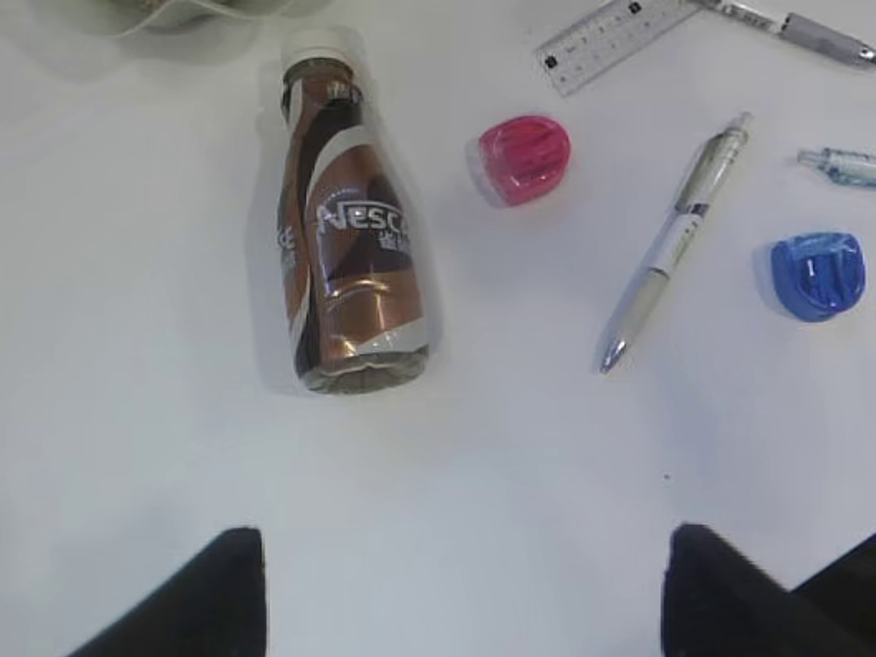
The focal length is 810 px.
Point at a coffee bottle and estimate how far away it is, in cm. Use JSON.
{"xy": [353, 297], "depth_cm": 32.9}
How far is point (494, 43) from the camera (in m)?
0.416
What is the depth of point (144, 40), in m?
0.415
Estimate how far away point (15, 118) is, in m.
0.406
